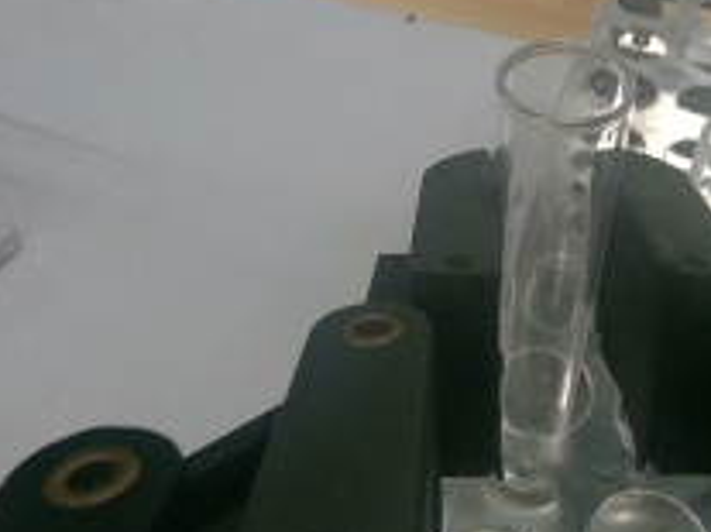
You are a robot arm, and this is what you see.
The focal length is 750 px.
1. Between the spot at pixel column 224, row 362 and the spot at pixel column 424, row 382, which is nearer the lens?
The spot at pixel column 424, row 382
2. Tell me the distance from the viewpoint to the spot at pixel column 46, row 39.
34.4 cm
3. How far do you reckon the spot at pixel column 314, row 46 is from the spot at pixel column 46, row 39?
11.4 cm
